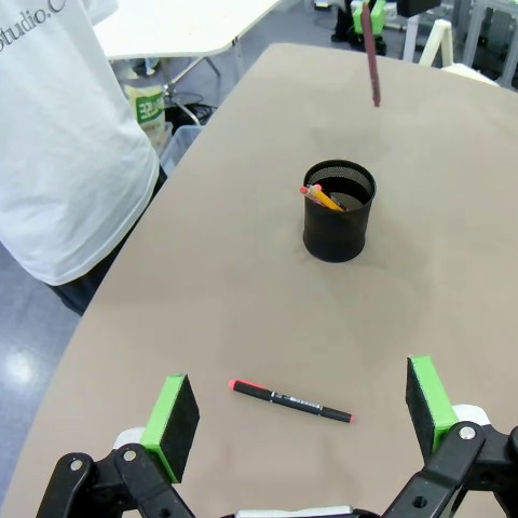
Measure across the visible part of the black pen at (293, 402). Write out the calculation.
True size: about 13.6 cm
Opposite edges: (230, 383), (353, 421)
Size in the image = sqrt((353 - 230)^2 + (421 - 383)^2) = 129 px
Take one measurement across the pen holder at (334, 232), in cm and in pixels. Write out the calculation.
True size: about 12.6 cm
Opposite edges: (339, 160), (339, 261)
Size in the image = 261 - 160 = 101 px
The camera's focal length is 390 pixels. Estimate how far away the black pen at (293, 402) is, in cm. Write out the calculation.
Distance from the camera = focal length * true size / size in the image = 390 * 13.6 / 129 = 41.1 cm
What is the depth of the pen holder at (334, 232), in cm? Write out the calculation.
Distance from the camera = focal length * true size / size in the image = 390 * 12.6 / 101 = 48.7 cm
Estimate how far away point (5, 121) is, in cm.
39.2
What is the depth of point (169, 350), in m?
0.44
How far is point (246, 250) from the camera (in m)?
0.51
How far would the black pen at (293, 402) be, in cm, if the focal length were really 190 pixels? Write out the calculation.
Distance from the camera = focal length * true size / size in the image = 190 * 13.6 / 129 = 20.0 cm
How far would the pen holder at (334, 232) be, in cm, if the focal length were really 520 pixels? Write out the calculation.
Distance from the camera = focal length * true size / size in the image = 520 * 12.6 / 101 = 64.9 cm
